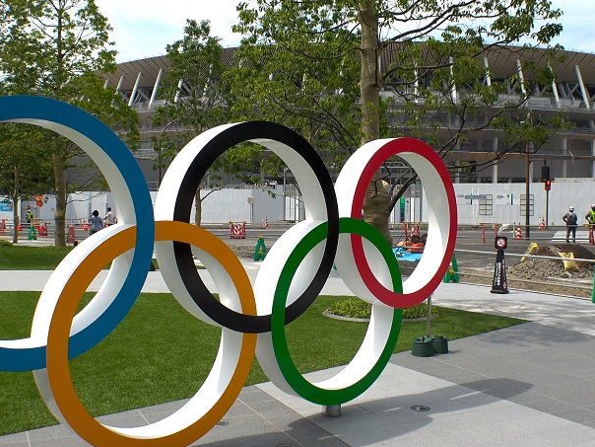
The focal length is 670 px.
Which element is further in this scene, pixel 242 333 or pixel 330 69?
pixel 330 69

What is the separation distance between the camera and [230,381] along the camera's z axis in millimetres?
6039

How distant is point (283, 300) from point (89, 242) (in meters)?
1.91

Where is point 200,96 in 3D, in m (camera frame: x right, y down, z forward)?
(-4.07, -5.35, 28.45)

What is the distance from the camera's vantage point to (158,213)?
5.72 meters

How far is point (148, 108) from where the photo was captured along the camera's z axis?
213 ft

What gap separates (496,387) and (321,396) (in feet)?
8.41

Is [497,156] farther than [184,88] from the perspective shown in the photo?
No

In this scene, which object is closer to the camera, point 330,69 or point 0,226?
point 330,69

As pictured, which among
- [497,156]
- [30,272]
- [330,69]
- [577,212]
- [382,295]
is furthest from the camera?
[577,212]

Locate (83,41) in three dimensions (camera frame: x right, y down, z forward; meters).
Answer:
(-8.55, -7.25, 27.15)

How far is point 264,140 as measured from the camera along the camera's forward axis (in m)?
6.25

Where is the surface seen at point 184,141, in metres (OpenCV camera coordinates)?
(-4.92, -3.58, 29.59)

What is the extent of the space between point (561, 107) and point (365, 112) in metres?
58.1

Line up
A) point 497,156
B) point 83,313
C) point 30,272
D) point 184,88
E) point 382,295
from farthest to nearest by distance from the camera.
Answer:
point 184,88 > point 30,272 > point 497,156 > point 382,295 > point 83,313

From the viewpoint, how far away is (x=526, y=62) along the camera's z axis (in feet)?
38.1

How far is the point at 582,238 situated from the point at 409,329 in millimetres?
26239

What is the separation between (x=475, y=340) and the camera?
34.8 ft

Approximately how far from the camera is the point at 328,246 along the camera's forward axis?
673cm

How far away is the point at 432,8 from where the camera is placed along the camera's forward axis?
12321mm

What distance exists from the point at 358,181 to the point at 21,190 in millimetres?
33649

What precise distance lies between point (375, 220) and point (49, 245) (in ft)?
84.6

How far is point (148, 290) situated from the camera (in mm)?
16125
